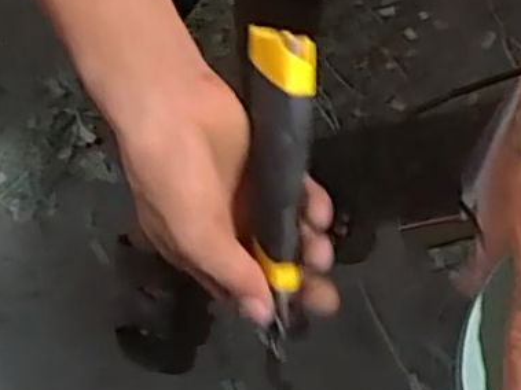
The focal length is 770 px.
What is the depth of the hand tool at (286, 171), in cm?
38.8
